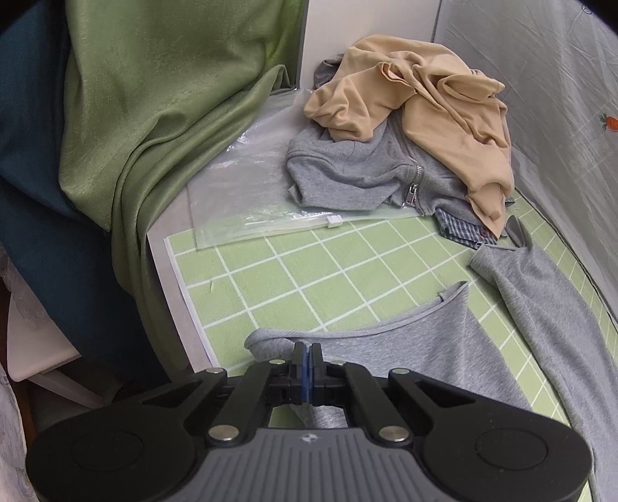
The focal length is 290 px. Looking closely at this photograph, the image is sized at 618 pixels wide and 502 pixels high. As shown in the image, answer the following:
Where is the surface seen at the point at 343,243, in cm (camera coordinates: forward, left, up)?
(28.2, -3.5, 3.7)

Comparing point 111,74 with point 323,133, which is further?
point 323,133

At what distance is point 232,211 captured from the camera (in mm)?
269

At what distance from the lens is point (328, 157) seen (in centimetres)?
33.2

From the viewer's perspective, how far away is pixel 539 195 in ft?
1.52

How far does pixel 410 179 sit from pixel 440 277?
0.424 feet

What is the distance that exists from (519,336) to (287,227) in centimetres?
28.5

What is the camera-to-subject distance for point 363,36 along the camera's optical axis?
1.348 feet

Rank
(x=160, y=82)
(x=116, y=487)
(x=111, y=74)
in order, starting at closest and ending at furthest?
(x=116, y=487), (x=111, y=74), (x=160, y=82)

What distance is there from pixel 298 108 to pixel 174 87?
0.670 ft

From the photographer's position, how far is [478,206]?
0.33m

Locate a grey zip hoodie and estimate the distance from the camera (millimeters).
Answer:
[355,170], 347 millimeters

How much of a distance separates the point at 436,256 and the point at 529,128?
48.7 cm

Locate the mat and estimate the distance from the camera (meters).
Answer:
(301, 278), 0.248 meters

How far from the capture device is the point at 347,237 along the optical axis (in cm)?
28.8

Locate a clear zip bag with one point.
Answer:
(251, 185)

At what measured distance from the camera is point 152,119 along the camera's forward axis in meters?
0.28

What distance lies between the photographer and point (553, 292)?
0.31 m

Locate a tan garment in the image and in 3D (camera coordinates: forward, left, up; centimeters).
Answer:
(425, 108), at (34.7, -17.3, 25.5)

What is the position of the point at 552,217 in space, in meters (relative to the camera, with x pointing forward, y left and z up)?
(0.445, -0.528, 0.137)

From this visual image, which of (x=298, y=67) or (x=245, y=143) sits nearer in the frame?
(x=245, y=143)
